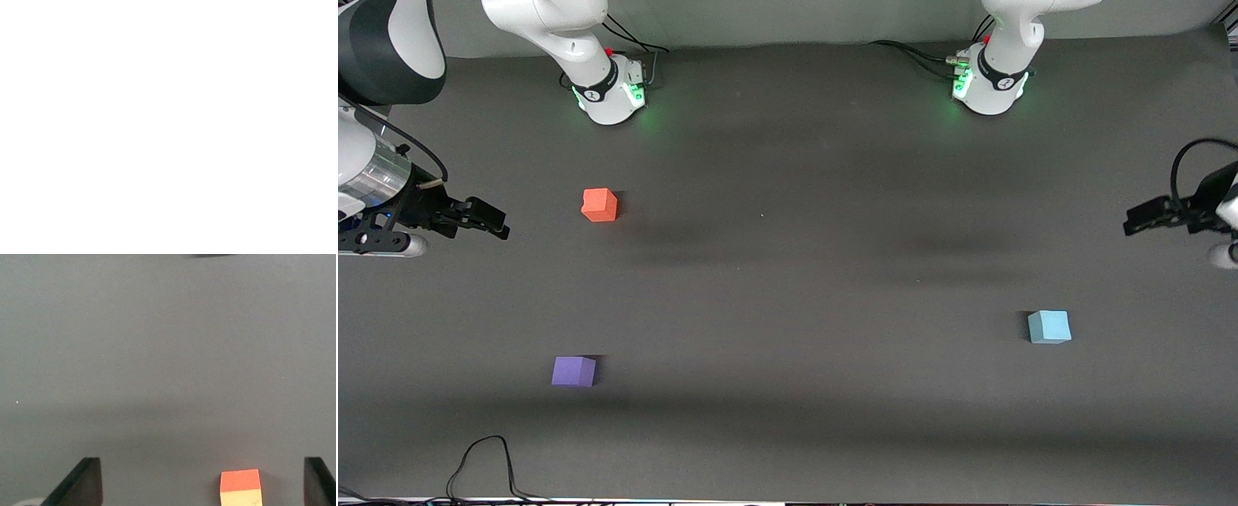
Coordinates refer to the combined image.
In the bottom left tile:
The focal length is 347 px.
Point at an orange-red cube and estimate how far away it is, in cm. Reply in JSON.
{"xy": [242, 499], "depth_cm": 50.8}
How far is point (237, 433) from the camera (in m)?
0.554
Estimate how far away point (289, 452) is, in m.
0.555
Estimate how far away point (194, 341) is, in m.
0.535
